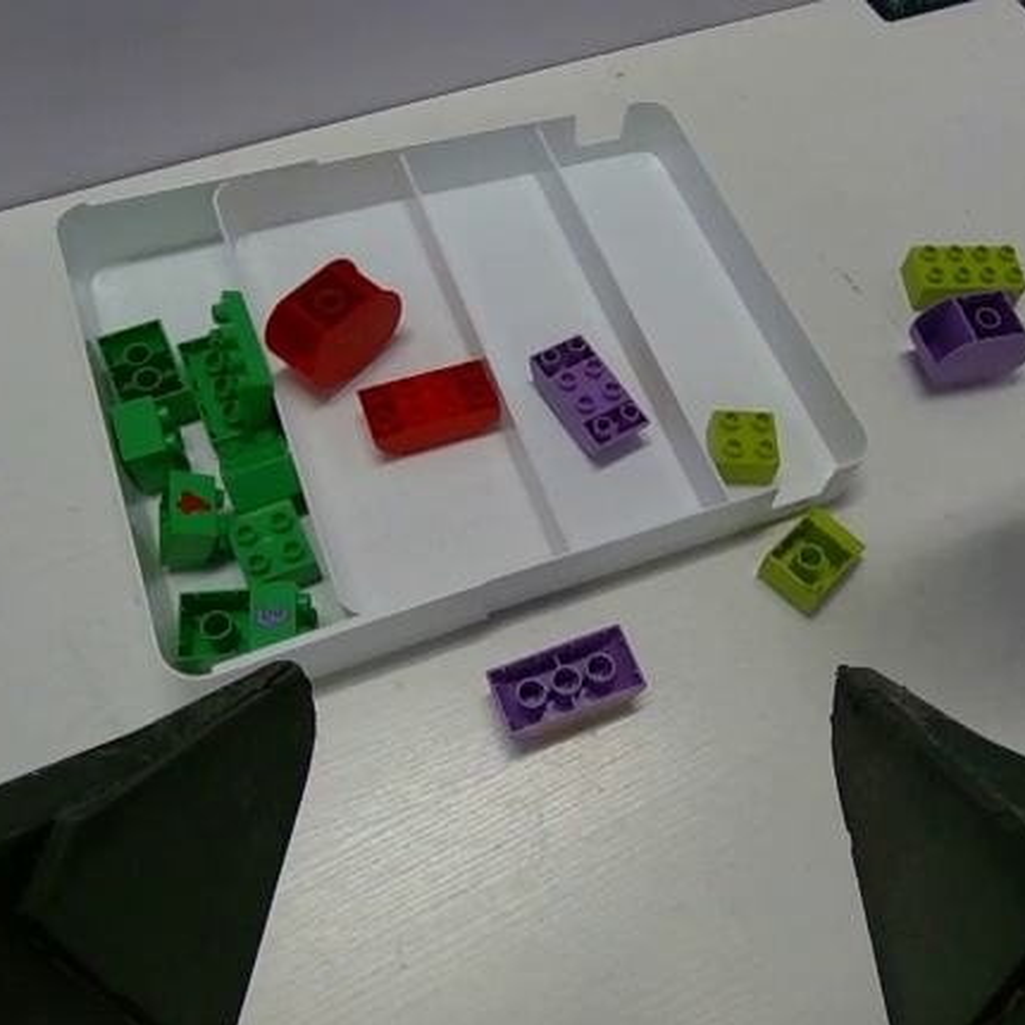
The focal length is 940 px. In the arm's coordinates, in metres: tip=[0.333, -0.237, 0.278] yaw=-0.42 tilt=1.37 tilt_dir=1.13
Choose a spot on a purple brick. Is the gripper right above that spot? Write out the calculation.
Purple brick: pixel (580, 678)
Where the gripper would land: (515, 920)
Offset right in the picture ≈ 0.024 m
Offset up in the picture ≈ 0.098 m
Picture right, in the arm's axes = (cos(yaw), sin(yaw)) = (cos(-0.42), sin(-0.42)) = (0.913, -0.408)
Picture up, in the arm's axes = (-sin(yaw), cos(yaw)) = (0.408, 0.913)
Move = offset right × picture right + offset up × picture up = 0.024 × (0.913, -0.408) + 0.098 × (0.408, 0.913) = (0.062, 0.080) m
New position = tip + move = (0.333, -0.237) + (0.062, 0.080) = (0.395, -0.157) m
Distance to move = √(0.062² + 0.080²) = 0.101 m
Lined up (within 0.02 m)? 0.101 ≥ 0.02, so no
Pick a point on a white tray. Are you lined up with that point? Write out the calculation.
White tray: pixel (520, 239)
Where the gripper would land: (515, 920)
Offset right in the picture ≈ -0.015 m
Offset up in the picture ≈ 0.365 m
Picture right, in the arm's axes = (cos(yaw), sin(yaw)) = (cos(-0.42), sin(-0.42)) = (0.913, -0.408)
Picture up, in the arm's axes = (-sin(yaw), cos(yaw)) = (0.408, 0.913)
Move = offset right × picture right + offset up × picture up = -0.015 × (0.913, -0.408) + 0.365 × (0.408, 0.913) = (0.135, 0.339) m
New position = tip + move = (0.333, -0.237) + (0.135, 0.339) = (0.468, 0.102) m
Distance to move = √(0.135² + 0.339²) = 0.365 m
Lined up (within 0.02 m)? 0.365 ≥ 0.02, so no
